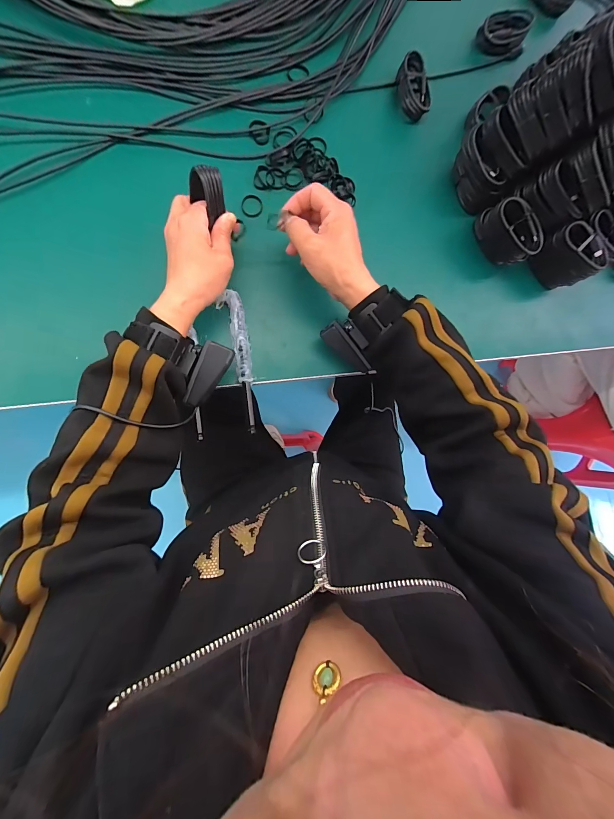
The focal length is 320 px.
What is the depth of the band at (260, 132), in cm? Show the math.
Opposite edges: (259, 120), (259, 145)
Actual size ≈ 3.2 cm
Size in pixels = 145 − 120 = 25 px
Distance from the camera = focal length × actual size ÷ size in pixels = 320 × 3.2 ÷ 25 = 41.0 cm
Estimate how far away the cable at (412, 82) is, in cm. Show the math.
Opposite edges: (406, 54), (417, 122)
Actual size ≈ 9.2 cm
Size in pixels = √((417 − 406)² + (122 − 54)²) = 69 px
Distance from the camera = focal length × actual size ÷ size in pixels = 320 × 9.2 ÷ 69 = 42.7 cm
